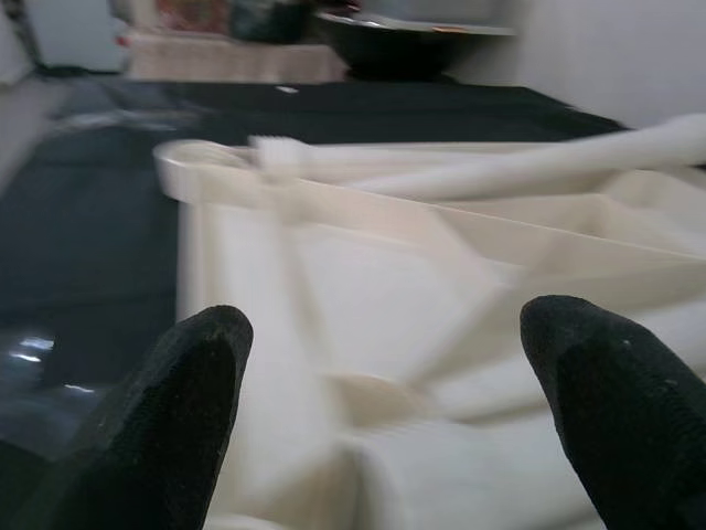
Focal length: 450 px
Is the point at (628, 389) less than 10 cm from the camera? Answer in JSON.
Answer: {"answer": true}
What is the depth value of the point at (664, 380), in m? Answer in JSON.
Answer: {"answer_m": 0.067}
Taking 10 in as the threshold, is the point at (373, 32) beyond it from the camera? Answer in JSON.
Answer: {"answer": true}
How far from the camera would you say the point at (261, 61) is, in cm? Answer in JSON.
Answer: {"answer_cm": 104.5}
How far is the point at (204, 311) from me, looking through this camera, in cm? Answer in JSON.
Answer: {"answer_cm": 9.7}
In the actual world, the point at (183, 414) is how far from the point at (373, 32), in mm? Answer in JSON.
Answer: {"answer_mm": 932}
